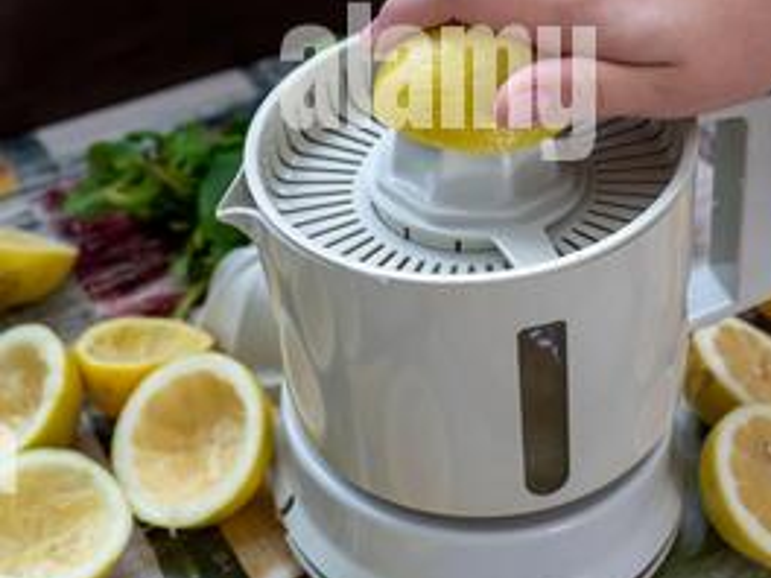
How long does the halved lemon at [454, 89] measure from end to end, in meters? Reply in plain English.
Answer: Looks like 0.065 m.
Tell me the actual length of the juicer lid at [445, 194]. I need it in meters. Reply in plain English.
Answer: Somewhere around 0.150 m.
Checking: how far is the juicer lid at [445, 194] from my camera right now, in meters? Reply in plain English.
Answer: I'd estimate 0.766 m.
